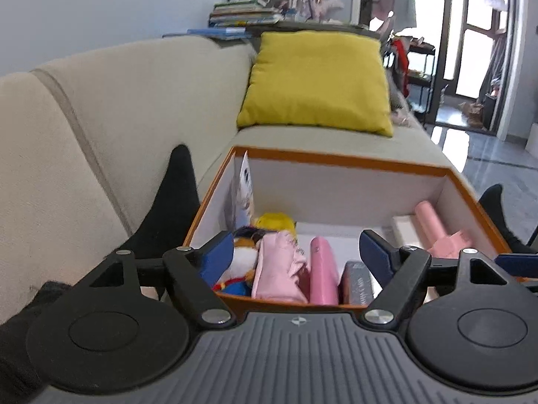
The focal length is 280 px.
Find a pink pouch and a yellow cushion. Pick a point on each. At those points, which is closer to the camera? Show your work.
Pink pouch: pixel (281, 267), depth ≈ 21.4 cm
Yellow cushion: pixel (310, 78), depth ≈ 77.9 cm
Compare the depths: 21.4 < 77.9
Closer to the camera: pink pouch
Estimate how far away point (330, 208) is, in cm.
37.0
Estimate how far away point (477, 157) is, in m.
1.867
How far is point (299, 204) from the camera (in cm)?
36.6
